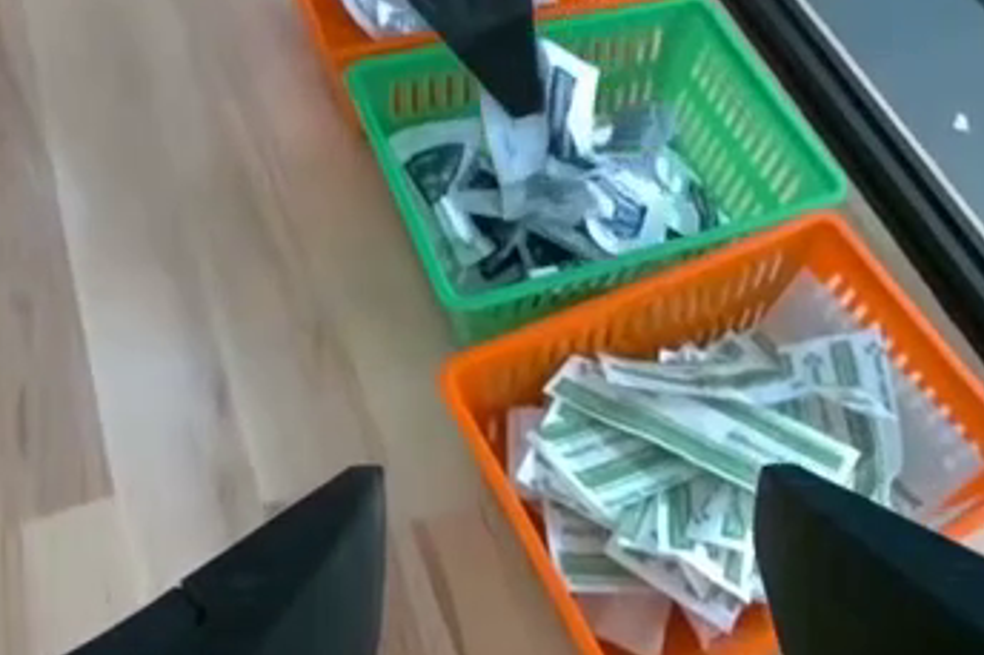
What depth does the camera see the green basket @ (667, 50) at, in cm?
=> About 38.3 cm
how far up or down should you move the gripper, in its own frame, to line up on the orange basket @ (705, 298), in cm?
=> 4.2 cm down
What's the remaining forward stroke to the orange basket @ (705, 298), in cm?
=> About 20.3 cm
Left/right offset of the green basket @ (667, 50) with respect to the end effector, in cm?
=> 5.9 cm to the right
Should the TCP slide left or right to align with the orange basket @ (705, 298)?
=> Right
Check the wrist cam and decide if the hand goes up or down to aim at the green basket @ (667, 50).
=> Up
